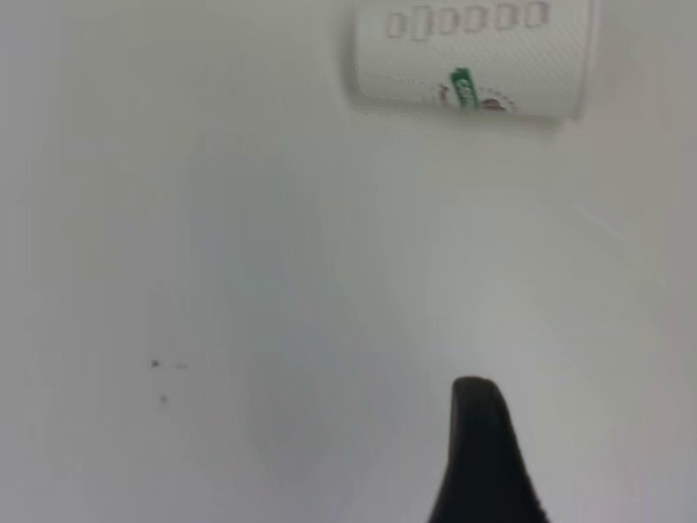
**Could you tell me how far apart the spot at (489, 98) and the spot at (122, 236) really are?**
Approx. 22.8 cm.

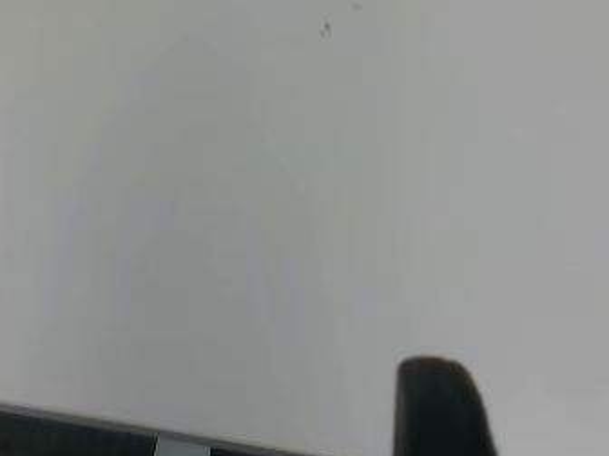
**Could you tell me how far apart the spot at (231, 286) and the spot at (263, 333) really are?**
Approx. 2.6 cm.

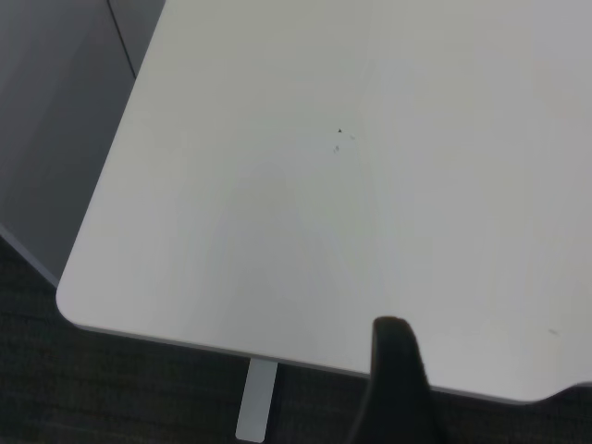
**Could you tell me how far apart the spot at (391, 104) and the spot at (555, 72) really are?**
Approx. 17.9 cm.

